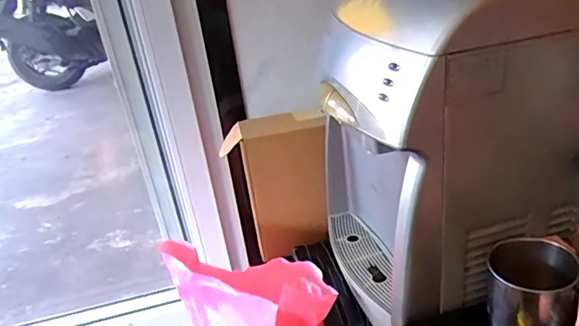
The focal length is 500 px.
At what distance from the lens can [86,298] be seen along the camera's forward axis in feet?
4.403

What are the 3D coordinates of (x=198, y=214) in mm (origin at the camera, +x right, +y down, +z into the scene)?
(-197, 113, 1099)

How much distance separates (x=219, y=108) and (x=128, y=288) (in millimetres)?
637

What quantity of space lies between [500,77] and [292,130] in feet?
1.510

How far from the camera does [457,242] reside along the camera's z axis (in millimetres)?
567

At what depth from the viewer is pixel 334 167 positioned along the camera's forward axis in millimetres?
817

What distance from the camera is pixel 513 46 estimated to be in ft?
1.535

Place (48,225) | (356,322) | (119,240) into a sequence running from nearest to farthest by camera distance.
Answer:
(356,322), (119,240), (48,225)

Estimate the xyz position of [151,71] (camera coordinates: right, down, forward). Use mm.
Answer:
(-245, -162, 912)

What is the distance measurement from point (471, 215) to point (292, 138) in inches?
16.35

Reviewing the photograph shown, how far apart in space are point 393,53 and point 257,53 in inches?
18.16

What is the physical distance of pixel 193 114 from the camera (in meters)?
0.985

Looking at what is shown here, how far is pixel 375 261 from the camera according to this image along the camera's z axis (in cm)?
72.5

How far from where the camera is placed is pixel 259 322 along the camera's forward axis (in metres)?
0.671

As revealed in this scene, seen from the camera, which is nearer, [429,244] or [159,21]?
[429,244]

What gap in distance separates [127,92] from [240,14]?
0.842 ft

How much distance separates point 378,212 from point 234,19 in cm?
40.9

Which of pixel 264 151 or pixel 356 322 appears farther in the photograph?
pixel 264 151

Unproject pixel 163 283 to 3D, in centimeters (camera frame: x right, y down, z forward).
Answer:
(-31.6, 30.3, 126.5)

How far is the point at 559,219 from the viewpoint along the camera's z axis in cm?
58.1

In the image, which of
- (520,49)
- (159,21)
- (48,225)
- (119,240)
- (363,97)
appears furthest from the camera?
(48,225)

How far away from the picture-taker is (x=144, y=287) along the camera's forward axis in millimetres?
1292

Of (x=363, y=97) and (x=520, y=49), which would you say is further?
(x=363, y=97)
